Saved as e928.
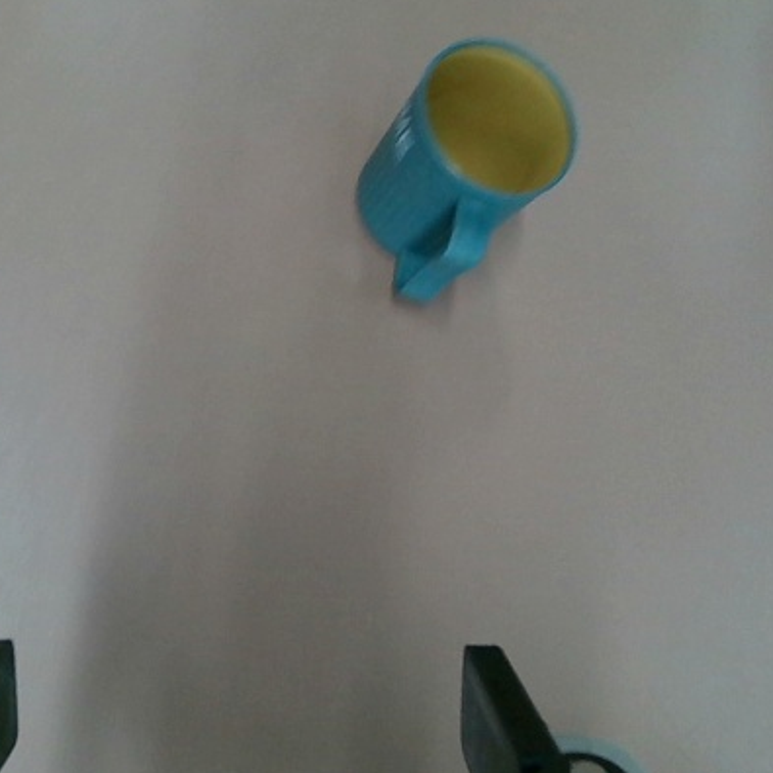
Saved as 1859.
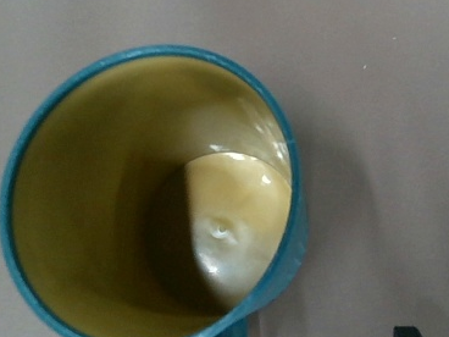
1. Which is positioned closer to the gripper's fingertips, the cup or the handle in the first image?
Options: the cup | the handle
the handle
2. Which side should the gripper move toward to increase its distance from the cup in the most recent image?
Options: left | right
right
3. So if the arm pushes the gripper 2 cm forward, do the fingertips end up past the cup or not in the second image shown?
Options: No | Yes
No
